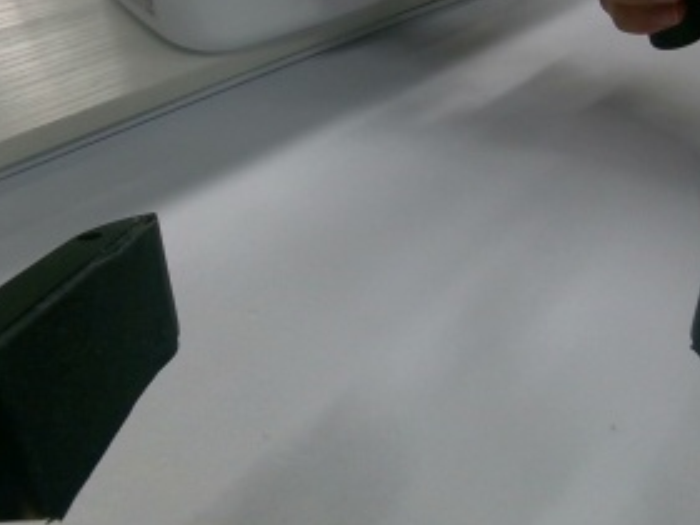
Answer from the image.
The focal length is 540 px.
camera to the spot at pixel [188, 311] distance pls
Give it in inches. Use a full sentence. The range from the camera to the spot at pixel [188, 311] is 6.5 inches.
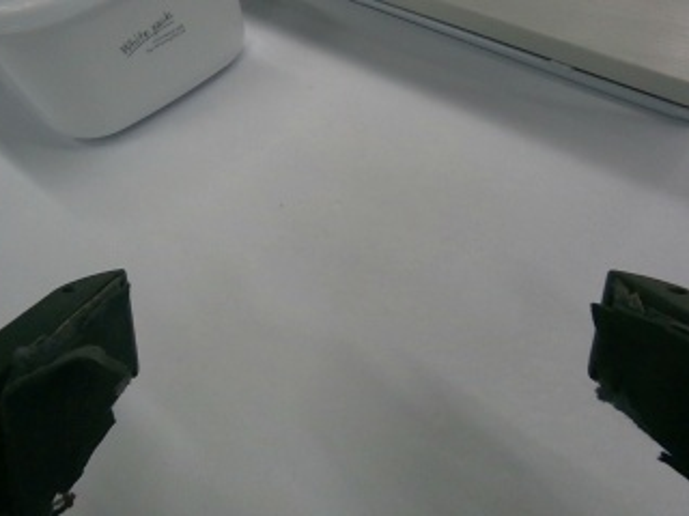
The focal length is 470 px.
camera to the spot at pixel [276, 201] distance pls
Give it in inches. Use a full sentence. The range from the camera to the spot at pixel [276, 201] is 7.2 inches.
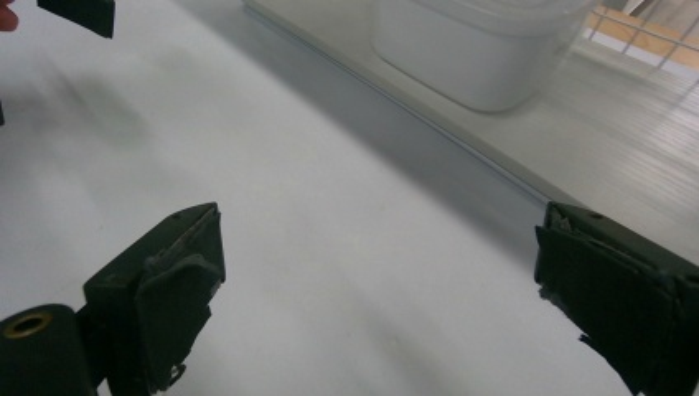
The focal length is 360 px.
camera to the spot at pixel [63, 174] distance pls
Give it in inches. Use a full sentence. The range from the camera to the spot at pixel [63, 174] is 8.5 inches.
